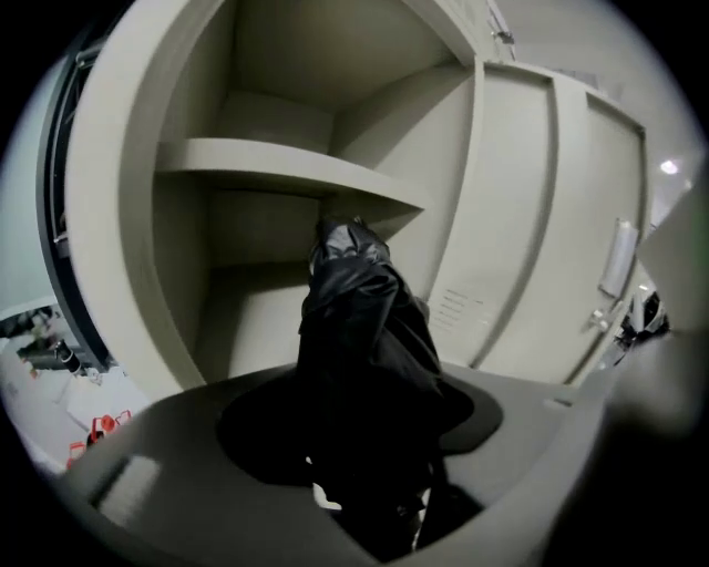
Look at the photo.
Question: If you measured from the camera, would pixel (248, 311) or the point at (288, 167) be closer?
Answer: the point at (288, 167)

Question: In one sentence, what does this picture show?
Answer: It shows a fisheye view of an open, light-coloured cabinet with a black, wrinkled object in front of its lower compartment.

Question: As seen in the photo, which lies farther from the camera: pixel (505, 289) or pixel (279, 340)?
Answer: pixel (279, 340)

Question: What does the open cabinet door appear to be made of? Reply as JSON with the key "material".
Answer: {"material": "painted metal"}

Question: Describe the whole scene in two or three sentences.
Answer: A wide fisheye view looks into an open, pale cabinet or locker with a shelf inside and its door swung open to the right. A dark, shiny, creased object, possibly a bundle of fabric or a bag, is in front of the lower compartment. At the left edge there is a pale surface with some red items and a dark cylindrical object on it.

